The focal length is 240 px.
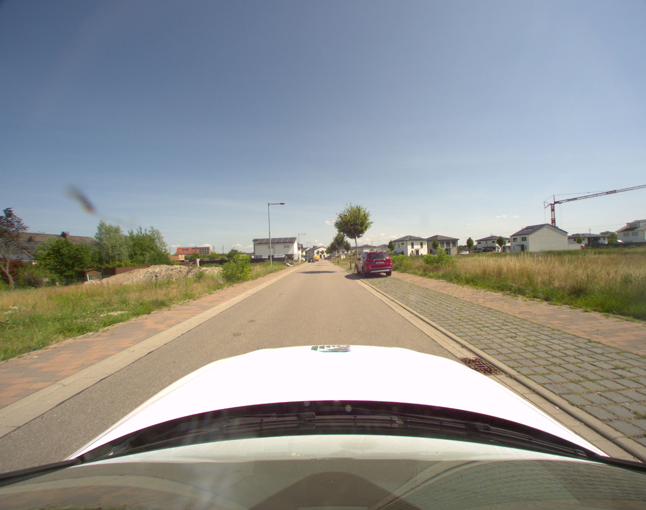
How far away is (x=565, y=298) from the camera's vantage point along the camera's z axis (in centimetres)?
603

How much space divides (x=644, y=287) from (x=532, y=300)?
75.7 inches

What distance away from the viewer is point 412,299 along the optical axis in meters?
7.81

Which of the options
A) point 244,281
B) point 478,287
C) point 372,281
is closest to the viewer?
point 478,287

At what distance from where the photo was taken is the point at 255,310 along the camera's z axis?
22.6 feet

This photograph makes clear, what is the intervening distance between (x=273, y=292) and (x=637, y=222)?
407 ft

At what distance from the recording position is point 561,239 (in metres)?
78.2

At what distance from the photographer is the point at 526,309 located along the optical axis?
5719 millimetres

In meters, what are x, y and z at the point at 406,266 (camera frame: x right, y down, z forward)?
(5.65, 0.89, 17.35)

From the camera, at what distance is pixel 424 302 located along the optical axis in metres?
7.25

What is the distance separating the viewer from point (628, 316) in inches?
183

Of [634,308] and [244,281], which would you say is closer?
[634,308]

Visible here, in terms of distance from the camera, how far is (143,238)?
46878 millimetres

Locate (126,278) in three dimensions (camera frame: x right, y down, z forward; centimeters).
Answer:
(-2924, 355, 3525)

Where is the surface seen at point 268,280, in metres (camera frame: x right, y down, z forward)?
(-3.78, 1.66, 15.40)

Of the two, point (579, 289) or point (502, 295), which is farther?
point (502, 295)

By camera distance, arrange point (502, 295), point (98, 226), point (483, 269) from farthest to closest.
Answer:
1. point (98, 226)
2. point (483, 269)
3. point (502, 295)

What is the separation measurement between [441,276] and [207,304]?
10898 mm

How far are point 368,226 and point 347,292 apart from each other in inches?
512

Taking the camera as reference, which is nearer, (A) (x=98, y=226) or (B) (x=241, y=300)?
(B) (x=241, y=300)

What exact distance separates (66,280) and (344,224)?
3847cm

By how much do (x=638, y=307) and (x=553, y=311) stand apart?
1.24 meters

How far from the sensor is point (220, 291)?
10.7 meters
